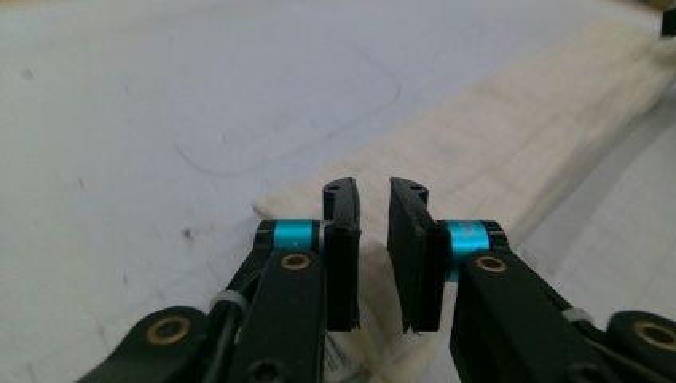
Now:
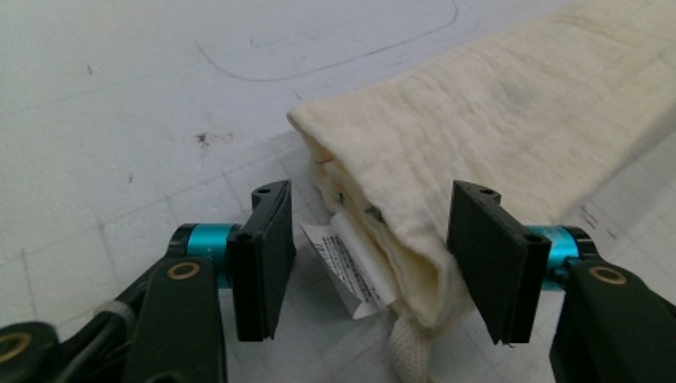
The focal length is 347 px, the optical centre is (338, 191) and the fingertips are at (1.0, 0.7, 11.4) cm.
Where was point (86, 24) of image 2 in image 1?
[76, 141]
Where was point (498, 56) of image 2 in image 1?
[428, 125]
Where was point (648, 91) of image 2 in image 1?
[548, 147]
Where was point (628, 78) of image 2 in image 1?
[533, 138]
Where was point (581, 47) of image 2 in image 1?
[494, 114]
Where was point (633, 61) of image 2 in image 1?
[535, 124]
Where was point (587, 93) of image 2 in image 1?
[502, 149]
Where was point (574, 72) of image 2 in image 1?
[491, 134]
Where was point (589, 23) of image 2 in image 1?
[499, 95]
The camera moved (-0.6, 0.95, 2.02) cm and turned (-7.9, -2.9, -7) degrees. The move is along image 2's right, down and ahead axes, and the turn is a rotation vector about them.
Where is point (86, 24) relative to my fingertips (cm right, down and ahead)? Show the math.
Match in image 1: (76, 141)
Lens distortion: small
Corrected for the turn = (76, 141) rotated by (7.9, 2.9, 7) degrees = (105, 63)
Shift in y = 63 - 24 = 39 px
Pixels from centre = 63 - 191 = -128 px
Depth = (focal length × move down - pixels from centre × move ahead) / shift = (347 × 0.95 - (-128) × 2.02) / 39 = (329.65 - (-258.56)) / 39 = 588.21 / 39 = 15.1 cm
Right of the camera = (x - centre x) × depth / focal length = (86 - 338) × 15.1 / 347 = -11.0 cm
Down from the camera = (y - centre y) × depth / focal length = (24 - 191) × 15.1 / 347 = -7.3 cm
Offset = (right, down, depth) - fingertips = (-11.0, -7.3, 15.1) - (1.0, 0.7, 11.4) = (-12.0, -8.0, 3.7) cm
Would closing now pinch that exact spot? no
